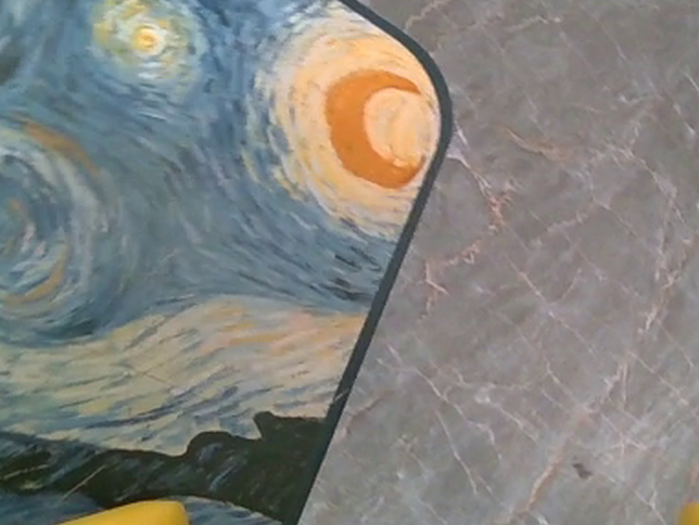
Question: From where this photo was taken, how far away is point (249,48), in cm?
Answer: About 11.0 cm.

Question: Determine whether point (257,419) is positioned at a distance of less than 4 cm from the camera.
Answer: No

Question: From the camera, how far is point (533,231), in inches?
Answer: The camera is 8.6 in from point (533,231).

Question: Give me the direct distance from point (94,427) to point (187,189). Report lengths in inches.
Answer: Somewhere around 1.3 in.

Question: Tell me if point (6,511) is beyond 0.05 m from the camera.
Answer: Yes

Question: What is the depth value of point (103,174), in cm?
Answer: Somewhere near 10.0 cm.

